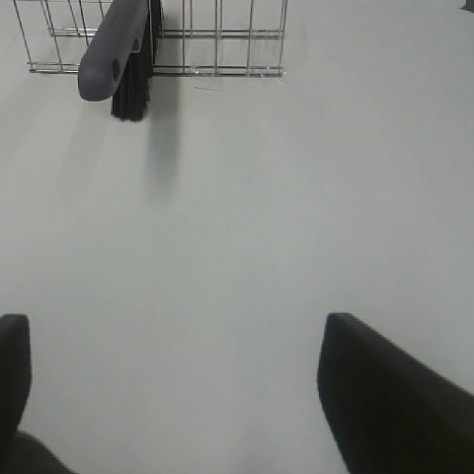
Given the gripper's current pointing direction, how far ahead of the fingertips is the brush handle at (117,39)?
The brush handle at (117,39): 27.2cm.
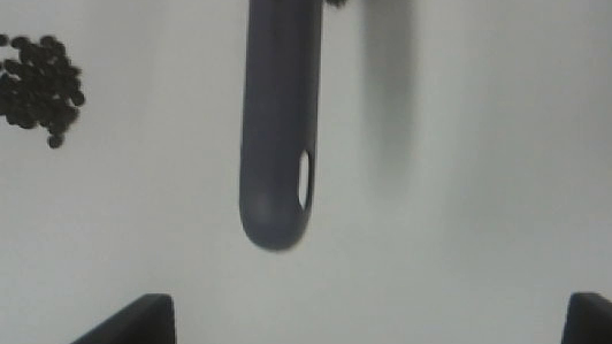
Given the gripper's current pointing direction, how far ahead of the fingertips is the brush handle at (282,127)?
The brush handle at (282,127): 10.4cm.
